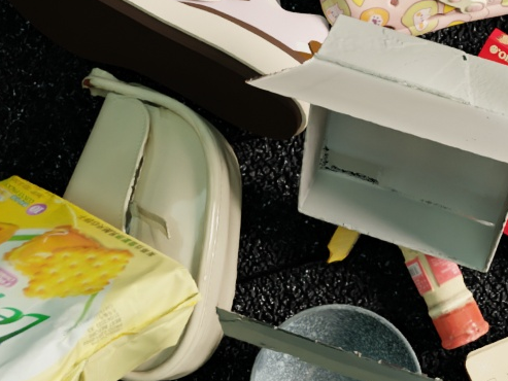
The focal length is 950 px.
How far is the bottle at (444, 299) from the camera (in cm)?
78.2
